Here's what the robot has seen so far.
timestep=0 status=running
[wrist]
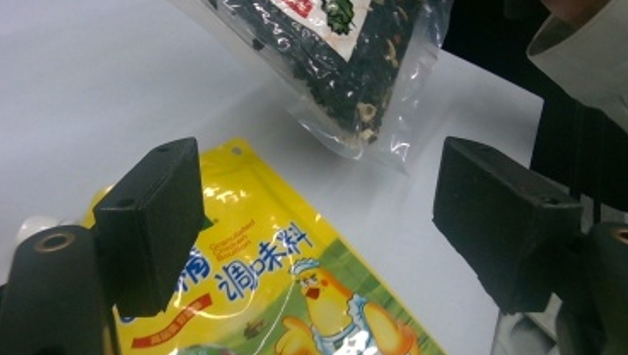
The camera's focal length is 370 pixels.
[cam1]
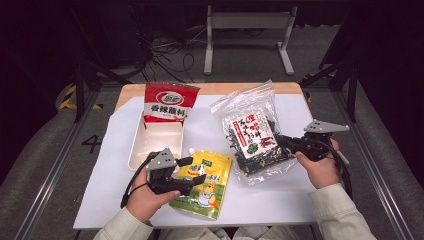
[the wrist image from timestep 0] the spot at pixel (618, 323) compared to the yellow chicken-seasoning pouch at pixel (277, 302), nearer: spot at pixel (618, 323)
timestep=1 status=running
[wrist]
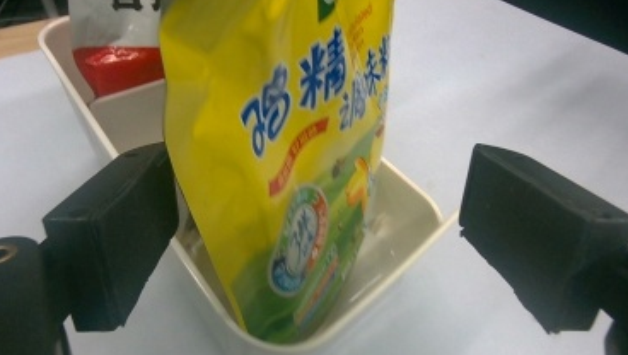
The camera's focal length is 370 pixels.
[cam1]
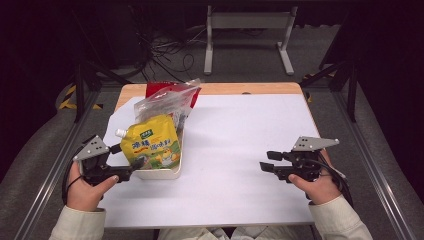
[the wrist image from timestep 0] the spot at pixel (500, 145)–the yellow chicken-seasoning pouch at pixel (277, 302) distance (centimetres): 28.4
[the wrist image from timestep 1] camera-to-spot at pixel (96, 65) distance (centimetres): 20.3
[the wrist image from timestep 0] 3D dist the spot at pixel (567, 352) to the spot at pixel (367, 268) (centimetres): 14.6
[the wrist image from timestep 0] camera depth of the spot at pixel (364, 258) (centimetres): 23.1
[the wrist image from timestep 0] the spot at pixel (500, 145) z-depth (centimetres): 36.1
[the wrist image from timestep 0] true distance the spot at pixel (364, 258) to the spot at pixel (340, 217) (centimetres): 3.3
